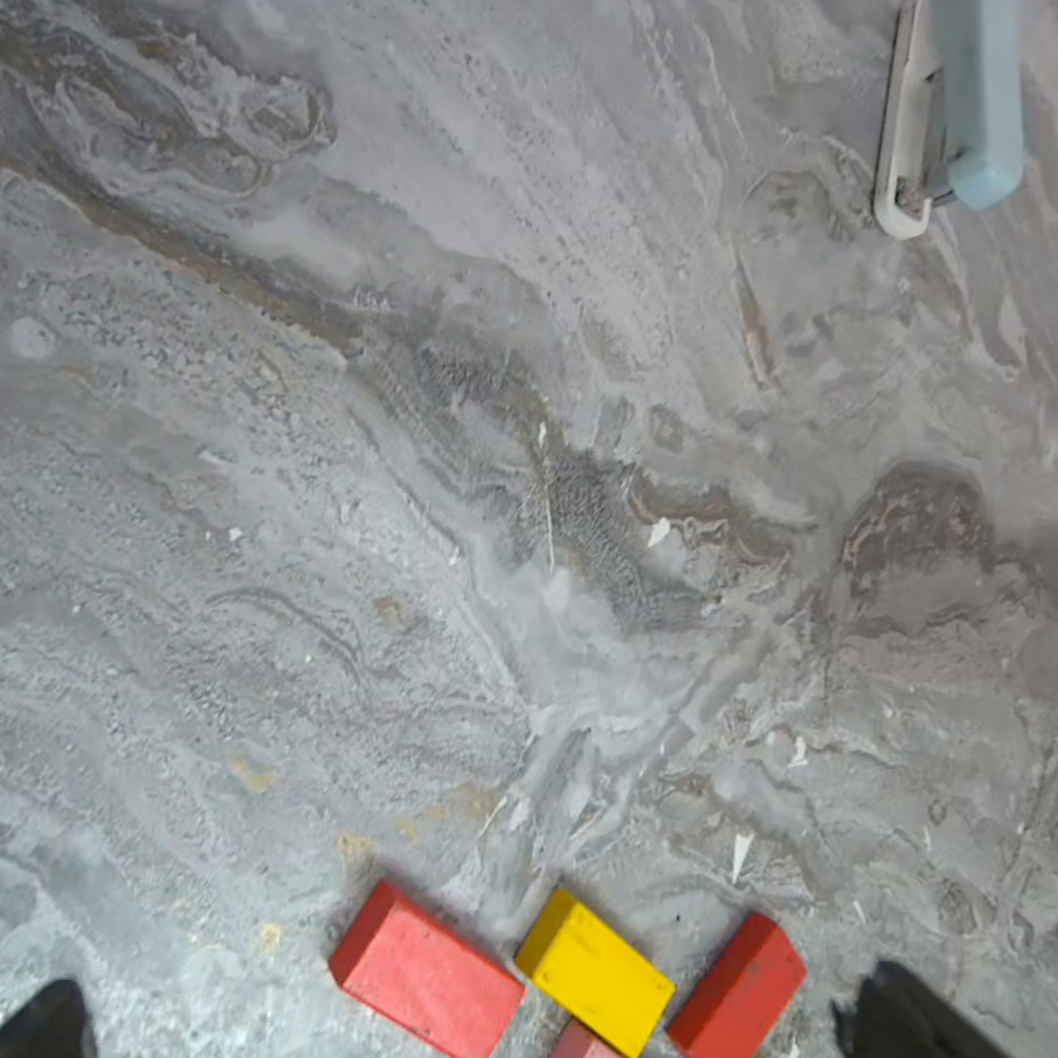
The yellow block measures 2.9 cm across.
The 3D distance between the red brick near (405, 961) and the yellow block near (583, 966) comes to 6.8 cm.
